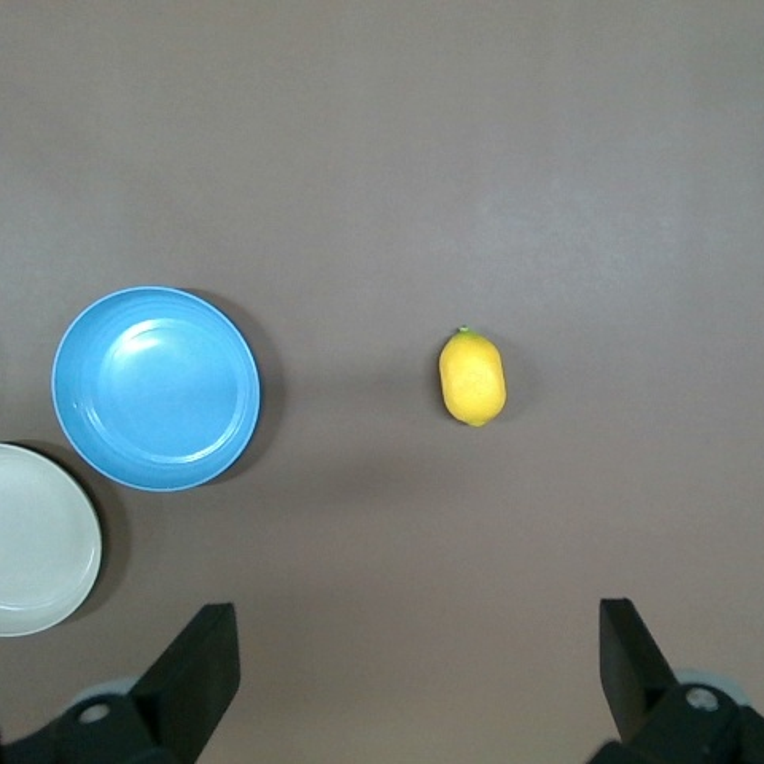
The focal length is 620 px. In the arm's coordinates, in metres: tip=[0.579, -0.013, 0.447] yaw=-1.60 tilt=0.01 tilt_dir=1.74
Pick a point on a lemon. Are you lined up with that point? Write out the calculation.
Lemon: pixel (473, 381)
Going straight down, the gripper lands at: (448, 398)
Offset right in the image: about 0.023 m
Offset up in the image: about 0.016 m
Image right, in the arm's axes = (cos(yaw), sin(yaw)) = (cos(-1.60), sin(-1.60)) = (-0.029, -1.000)
Image up, in the arm's axes = (-sin(yaw), cos(yaw)) = (1.000, -0.029)
Move = offset right * image right + offset up * image up = 0.023 * (-0.029, -1.000) + 0.016 * (1.000, -0.029) = (0.015, -0.023) m
Target = tip + move = (0.579, -0.013) + (0.015, -0.023) = (0.594, -0.036) m
Length of the move = sqrt(0.015^2 + (-0.023)^2) = 0.027 m
Lined up (within 0.02 m)? 0.027 >= 0.02, so no
